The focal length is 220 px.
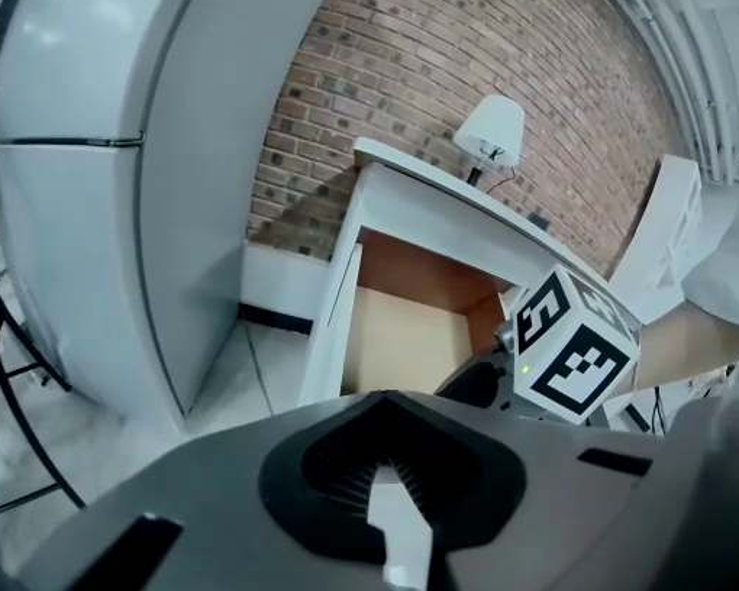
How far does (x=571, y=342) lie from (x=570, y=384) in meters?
0.027

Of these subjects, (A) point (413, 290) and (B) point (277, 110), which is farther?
(B) point (277, 110)

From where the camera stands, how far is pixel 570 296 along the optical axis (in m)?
0.106

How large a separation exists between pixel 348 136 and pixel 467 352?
734mm

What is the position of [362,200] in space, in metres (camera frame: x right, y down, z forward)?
(-0.009, -0.117, 0.256)

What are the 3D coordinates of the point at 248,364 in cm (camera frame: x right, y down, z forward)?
(-44.4, 25.4, 73.7)

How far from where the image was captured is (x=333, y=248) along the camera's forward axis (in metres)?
0.841

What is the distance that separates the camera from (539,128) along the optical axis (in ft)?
2.051

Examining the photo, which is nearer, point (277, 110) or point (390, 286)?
point (390, 286)

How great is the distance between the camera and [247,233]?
770 millimetres

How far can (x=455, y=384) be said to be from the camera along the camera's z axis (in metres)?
0.229

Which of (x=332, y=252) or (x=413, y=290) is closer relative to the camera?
(x=413, y=290)

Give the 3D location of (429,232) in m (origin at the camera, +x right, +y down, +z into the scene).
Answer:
(0.080, -0.085, 0.280)

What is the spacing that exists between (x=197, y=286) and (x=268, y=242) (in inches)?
15.25

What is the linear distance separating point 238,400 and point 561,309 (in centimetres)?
81.6

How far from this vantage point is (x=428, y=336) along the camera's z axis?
0.395 metres

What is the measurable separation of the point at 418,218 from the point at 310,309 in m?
0.740

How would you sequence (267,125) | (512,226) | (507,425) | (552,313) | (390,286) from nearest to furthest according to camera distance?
(507,425) → (552,313) → (512,226) → (390,286) → (267,125)

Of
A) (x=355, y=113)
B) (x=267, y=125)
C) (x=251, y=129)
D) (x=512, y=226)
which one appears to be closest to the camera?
(x=512, y=226)

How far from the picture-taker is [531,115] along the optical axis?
0.599 m

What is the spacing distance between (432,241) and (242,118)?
509mm

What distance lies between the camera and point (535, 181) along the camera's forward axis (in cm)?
75.2

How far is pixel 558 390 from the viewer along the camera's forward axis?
4.01 inches
